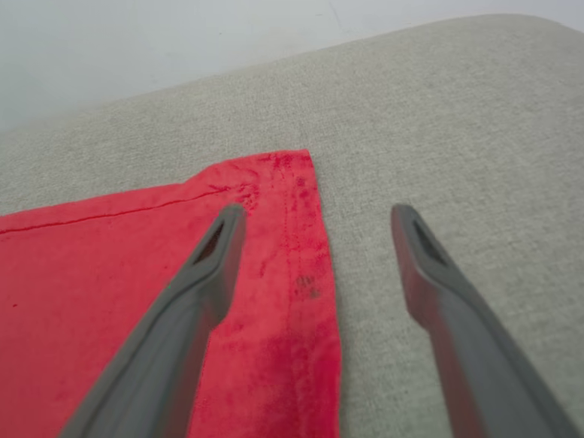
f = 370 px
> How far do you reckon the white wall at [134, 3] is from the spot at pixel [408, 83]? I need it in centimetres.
39.2 cm.
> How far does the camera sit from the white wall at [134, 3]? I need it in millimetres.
455 mm.
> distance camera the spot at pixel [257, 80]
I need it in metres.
0.306 m.
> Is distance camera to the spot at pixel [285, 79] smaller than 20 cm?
No.
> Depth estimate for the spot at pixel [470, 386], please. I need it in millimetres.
62 mm.
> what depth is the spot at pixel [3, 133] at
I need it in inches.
14.0 in.
